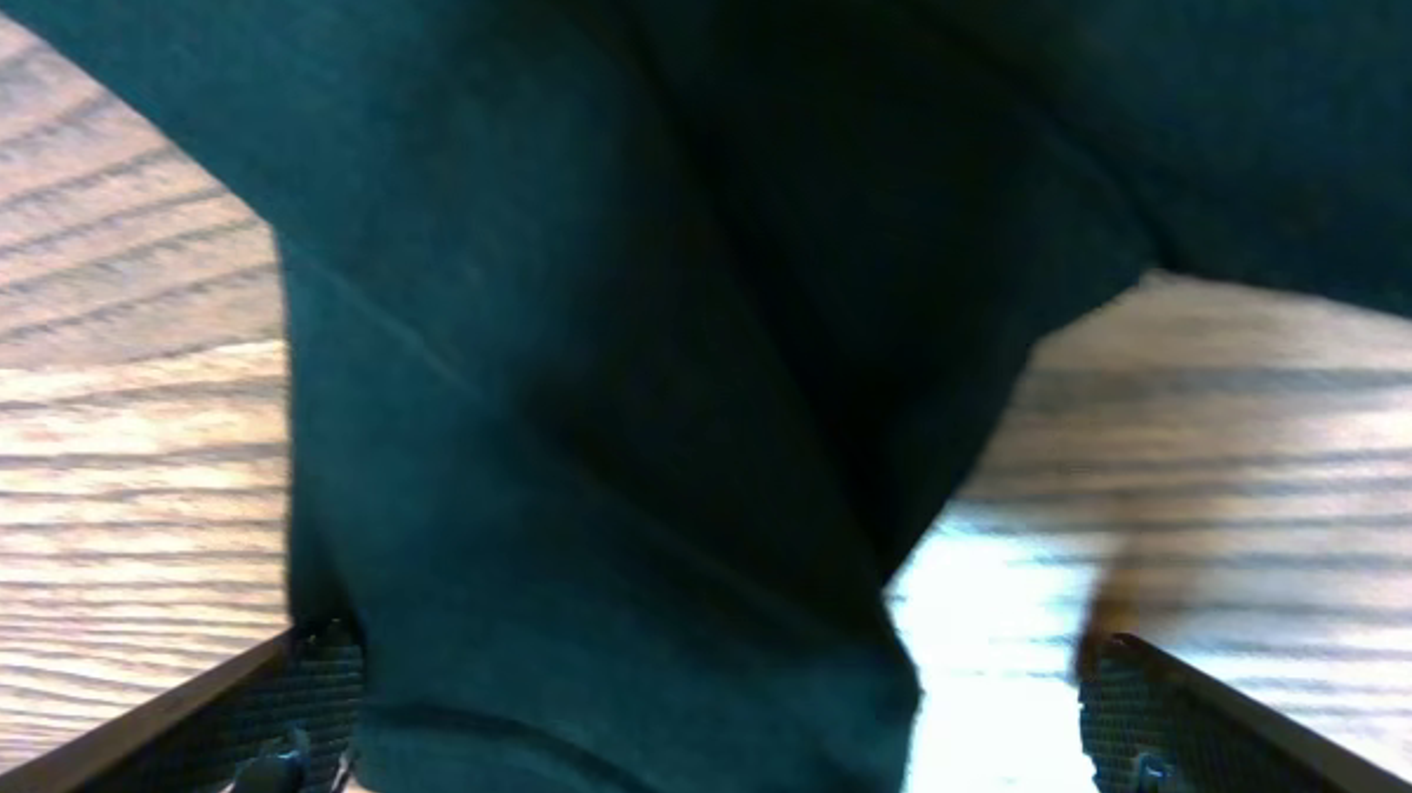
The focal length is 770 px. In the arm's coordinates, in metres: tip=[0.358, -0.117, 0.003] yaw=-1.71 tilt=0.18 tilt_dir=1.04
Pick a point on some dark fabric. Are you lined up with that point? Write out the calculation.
Dark fabric: pixel (695, 212)
Going straight down, the gripper lands at: (729, 633)
Offset right in the picture: about -0.005 m
Offset up in the picture: about 0.054 m
Picture right, in the arm's axes = (cos(yaw), sin(yaw)) = (cos(-1.71), sin(-1.71)) = (-0.139, -0.990)
Picture up, in the arm's axes = (-sin(yaw), cos(yaw)) = (0.990, -0.139)
Move = offset right * picture right + offset up * picture up = -0.005 * (-0.139, -0.990) + 0.054 * (0.990, -0.139) = (0.054, -0.003) m
New position = tip + move = (0.358, -0.117) + (0.054, -0.003) = (0.412, -0.120) m
Length of the move = sqrt(0.054^2 + (-0.003)^2) = 0.054 m
Lined up (within 0.02 m)? 0.054 >= 0.02, so no
